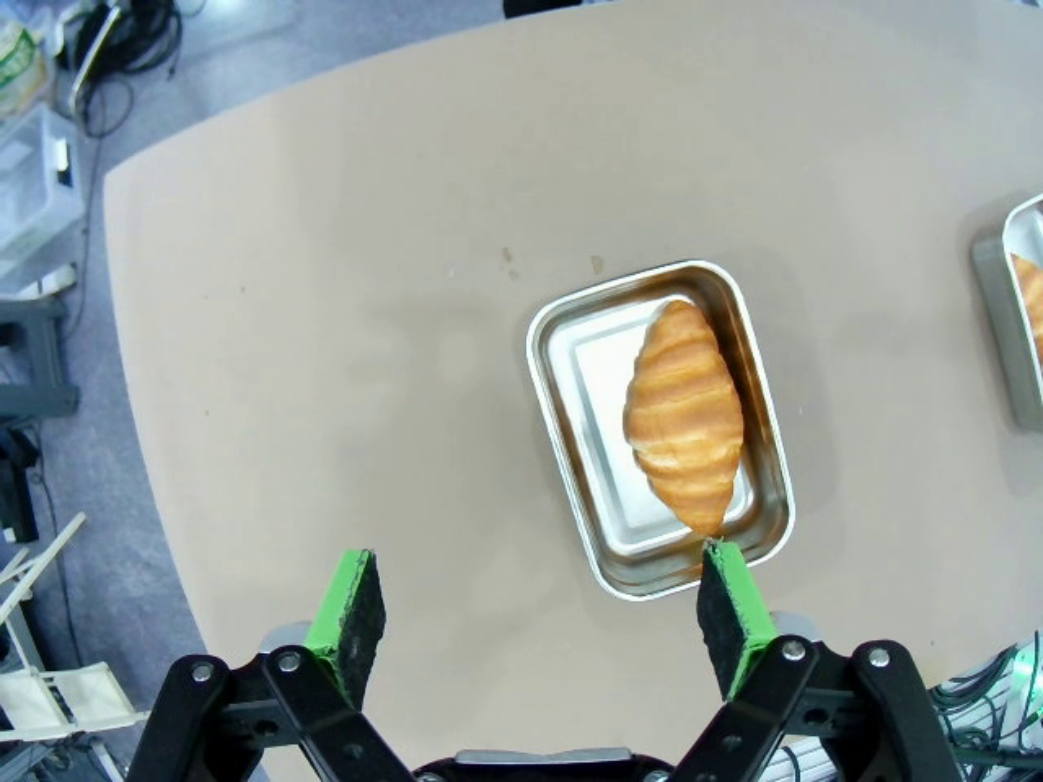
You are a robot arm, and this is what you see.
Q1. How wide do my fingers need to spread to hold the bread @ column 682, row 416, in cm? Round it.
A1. 7cm

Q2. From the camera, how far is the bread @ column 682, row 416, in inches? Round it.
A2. 13in

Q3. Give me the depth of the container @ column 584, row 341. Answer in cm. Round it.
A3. 37cm

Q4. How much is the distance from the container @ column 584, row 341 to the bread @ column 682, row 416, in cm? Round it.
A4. 8cm

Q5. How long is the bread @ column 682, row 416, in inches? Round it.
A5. 5in

